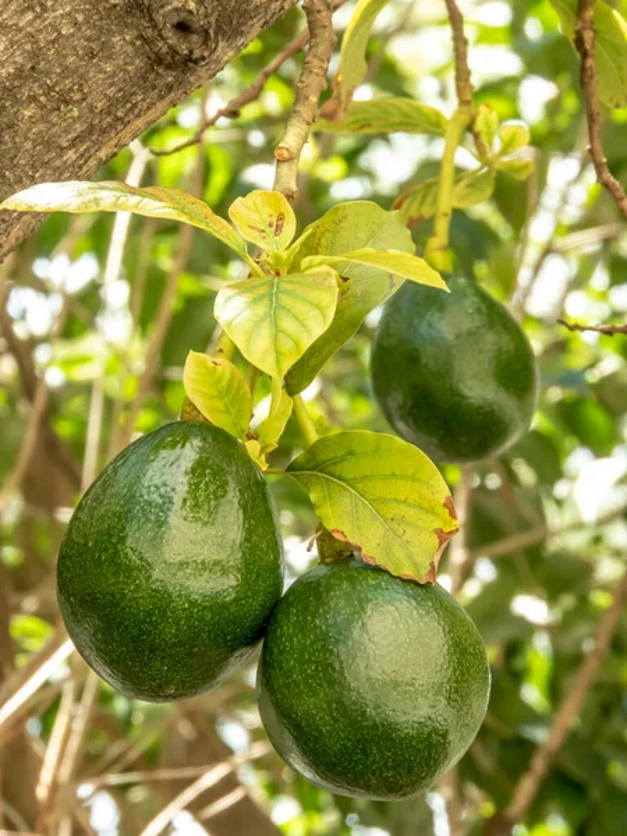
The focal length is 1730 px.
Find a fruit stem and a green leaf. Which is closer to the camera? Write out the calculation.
Fruit stem: at (446, 191), depth ≈ 86.2 cm
Green leaf: at (361, 277), depth ≈ 69.6 cm
Comparison: 69.6 < 86.2
Closer: green leaf
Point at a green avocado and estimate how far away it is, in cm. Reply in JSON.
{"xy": [172, 563], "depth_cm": 66.4}
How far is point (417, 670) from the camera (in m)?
0.68
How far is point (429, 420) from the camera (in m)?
0.86
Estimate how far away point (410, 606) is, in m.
0.68
